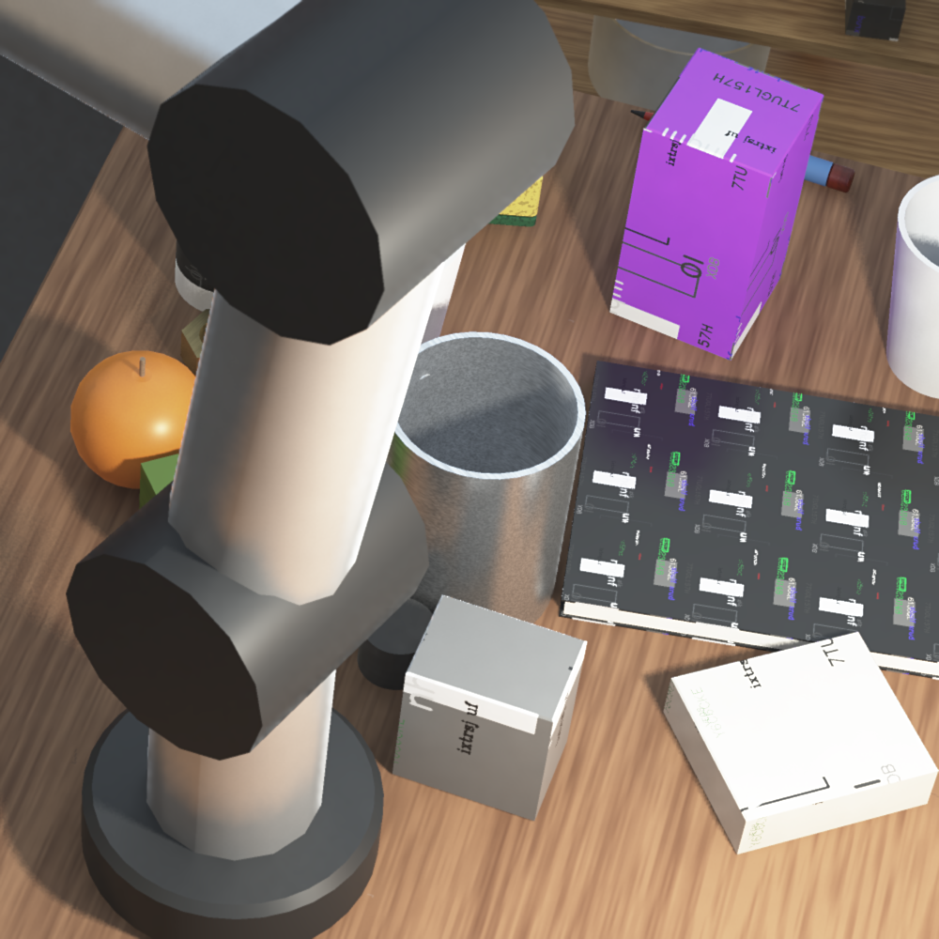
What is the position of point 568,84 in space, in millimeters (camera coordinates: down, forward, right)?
(-121, 1013, 31)

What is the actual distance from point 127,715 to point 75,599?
0.461 feet

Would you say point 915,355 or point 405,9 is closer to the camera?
point 405,9

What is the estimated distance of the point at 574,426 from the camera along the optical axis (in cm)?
136.2

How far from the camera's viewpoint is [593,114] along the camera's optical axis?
164.3cm

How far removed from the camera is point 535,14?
1.002 m

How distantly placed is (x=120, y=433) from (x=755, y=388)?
12.00 inches

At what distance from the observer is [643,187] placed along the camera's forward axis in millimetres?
1484

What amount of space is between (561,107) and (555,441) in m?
0.392

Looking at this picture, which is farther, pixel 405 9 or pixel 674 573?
pixel 674 573

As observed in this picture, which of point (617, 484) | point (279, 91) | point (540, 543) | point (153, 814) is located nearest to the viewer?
point (279, 91)

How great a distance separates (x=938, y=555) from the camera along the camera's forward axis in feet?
4.749

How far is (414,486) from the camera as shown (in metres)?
1.339

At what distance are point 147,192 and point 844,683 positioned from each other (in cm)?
43.7

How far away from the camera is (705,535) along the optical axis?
144.2 cm

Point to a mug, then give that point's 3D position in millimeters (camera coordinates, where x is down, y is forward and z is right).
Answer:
[489, 430], at (-17, 1417, 9)

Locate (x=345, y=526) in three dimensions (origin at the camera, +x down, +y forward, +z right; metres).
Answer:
(0.020, 1.130, -0.044)

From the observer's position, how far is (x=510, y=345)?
137.6 centimetres
